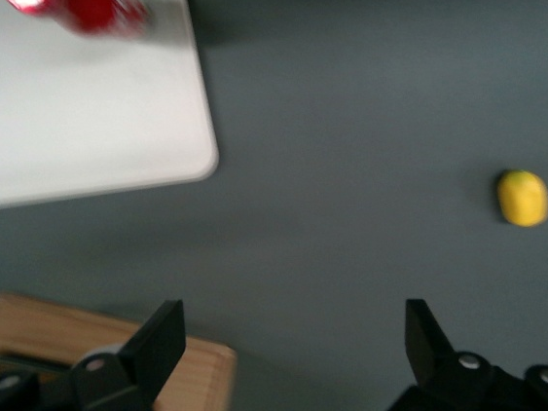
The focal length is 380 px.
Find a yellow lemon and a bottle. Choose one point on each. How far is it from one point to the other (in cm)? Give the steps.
Yellow lemon: at (524, 199), depth ≈ 48.6 cm
Bottle: at (85, 2), depth ≈ 30.1 cm
Gap in the image plane ≈ 49.0 cm
Depth gap = 48.6 - 30.1 = 18.5 cm
Distance = √(gap in the image plane² + depth gap²) = √(49.0² + 18.5²) = 52.4 cm
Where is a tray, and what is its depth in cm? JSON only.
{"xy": [95, 108], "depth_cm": 44.4}
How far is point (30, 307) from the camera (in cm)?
50.4
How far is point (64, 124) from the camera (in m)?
0.447
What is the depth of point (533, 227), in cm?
55.2
